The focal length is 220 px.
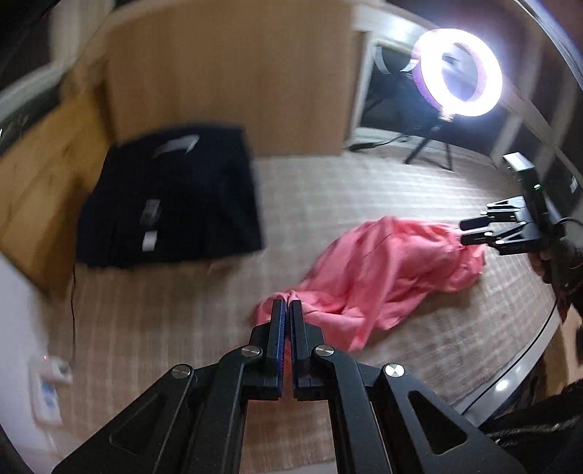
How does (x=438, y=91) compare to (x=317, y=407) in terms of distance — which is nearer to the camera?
(x=317, y=407)

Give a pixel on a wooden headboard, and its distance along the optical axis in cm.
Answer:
(226, 73), 32.8 cm

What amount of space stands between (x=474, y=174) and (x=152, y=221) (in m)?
1.014

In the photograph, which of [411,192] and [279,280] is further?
[411,192]

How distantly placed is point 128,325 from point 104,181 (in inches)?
8.42

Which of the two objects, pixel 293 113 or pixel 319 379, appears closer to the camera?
pixel 319 379

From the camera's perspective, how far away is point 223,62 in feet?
1.018

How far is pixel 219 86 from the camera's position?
1.133 ft

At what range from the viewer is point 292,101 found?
1.318 feet

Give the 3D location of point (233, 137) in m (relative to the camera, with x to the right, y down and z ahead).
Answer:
(-0.088, -0.169, 0.317)

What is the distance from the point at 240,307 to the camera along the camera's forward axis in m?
0.277

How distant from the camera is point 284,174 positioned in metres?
0.464

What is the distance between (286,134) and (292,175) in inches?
3.89

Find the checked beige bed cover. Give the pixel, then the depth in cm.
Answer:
(328, 189), 44.4 cm

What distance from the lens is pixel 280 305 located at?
113 mm

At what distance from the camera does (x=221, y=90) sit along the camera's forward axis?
354 mm

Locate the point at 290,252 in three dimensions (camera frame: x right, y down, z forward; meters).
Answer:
(0.002, 0.011, 0.340)

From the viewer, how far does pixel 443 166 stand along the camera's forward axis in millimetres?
603

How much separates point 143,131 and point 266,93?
0.905 ft

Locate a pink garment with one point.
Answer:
(382, 269)

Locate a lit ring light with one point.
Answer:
[461,71]
